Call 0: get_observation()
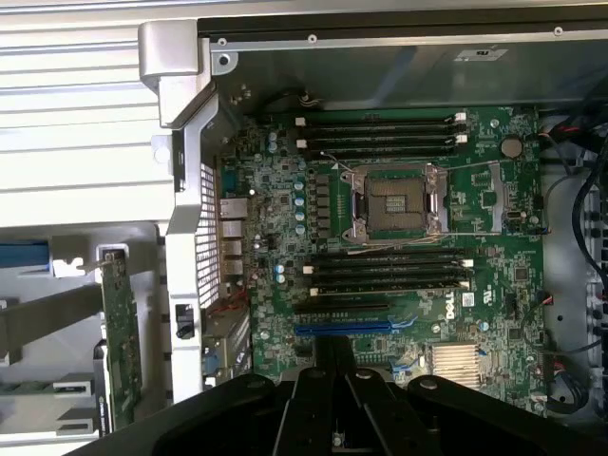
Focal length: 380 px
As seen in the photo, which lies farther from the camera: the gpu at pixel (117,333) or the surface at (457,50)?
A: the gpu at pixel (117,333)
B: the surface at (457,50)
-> A
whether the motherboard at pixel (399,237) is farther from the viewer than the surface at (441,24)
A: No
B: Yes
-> B
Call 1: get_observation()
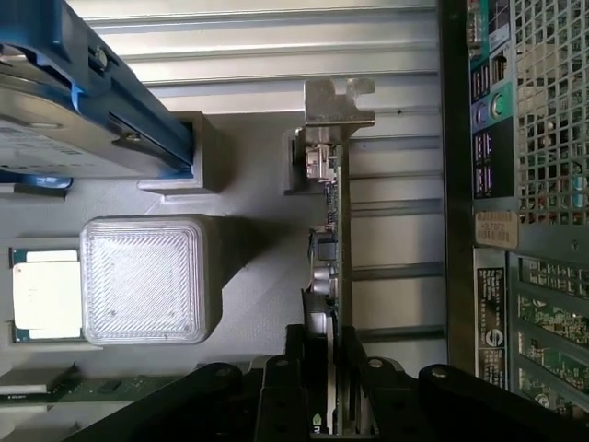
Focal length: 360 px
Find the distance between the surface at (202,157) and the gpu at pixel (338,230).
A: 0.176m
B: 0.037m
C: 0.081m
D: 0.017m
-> C
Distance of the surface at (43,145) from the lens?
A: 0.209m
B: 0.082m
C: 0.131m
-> C
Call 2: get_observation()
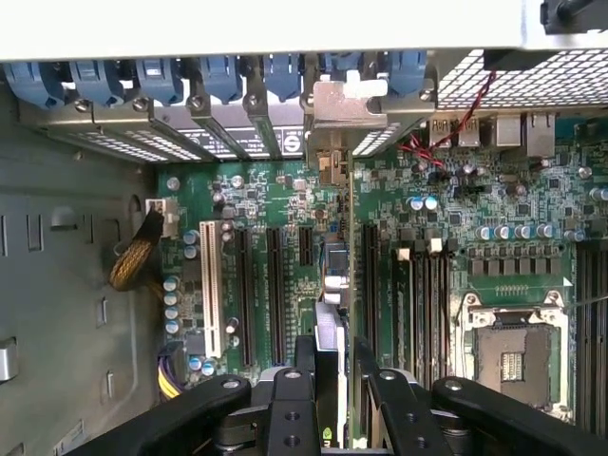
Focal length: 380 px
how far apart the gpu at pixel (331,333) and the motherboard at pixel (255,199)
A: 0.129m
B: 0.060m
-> A
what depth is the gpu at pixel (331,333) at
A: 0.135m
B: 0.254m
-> A
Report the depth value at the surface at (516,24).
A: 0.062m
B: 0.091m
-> B
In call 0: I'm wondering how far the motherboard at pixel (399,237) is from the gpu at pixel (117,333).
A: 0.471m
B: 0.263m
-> B
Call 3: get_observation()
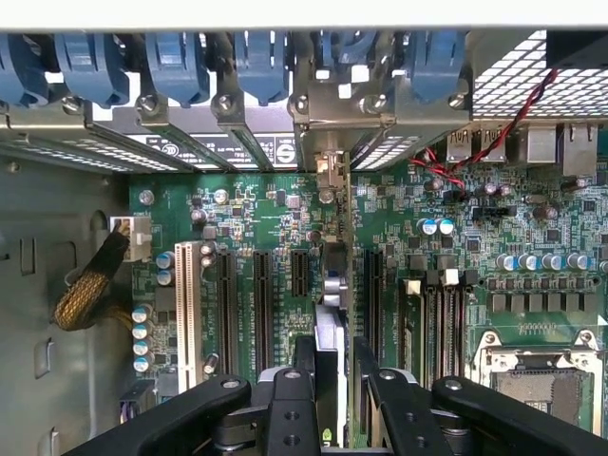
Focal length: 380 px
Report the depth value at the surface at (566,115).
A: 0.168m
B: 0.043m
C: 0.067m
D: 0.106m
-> A
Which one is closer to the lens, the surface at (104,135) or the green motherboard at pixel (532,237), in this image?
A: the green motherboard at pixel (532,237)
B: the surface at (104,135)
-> B
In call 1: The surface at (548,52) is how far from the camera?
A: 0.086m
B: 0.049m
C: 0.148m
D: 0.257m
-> C
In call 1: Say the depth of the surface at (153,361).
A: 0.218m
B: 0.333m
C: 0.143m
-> A
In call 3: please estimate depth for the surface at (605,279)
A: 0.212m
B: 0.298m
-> A
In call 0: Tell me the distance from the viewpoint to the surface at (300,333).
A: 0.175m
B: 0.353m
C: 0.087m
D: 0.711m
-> B
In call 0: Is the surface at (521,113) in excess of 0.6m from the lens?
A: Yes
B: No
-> B
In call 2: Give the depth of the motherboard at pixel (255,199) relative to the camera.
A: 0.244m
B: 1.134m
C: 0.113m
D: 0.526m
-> A
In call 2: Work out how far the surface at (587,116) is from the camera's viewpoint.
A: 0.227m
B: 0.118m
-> A
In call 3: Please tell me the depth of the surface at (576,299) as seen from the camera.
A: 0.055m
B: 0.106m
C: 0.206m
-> C
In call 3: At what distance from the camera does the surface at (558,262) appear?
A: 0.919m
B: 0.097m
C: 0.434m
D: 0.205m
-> D
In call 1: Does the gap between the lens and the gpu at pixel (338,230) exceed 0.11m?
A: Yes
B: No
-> A
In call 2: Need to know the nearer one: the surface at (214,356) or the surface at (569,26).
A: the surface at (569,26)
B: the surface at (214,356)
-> A
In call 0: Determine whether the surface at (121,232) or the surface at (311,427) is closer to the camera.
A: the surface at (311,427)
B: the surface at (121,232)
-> A
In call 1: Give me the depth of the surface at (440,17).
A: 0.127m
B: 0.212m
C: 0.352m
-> B
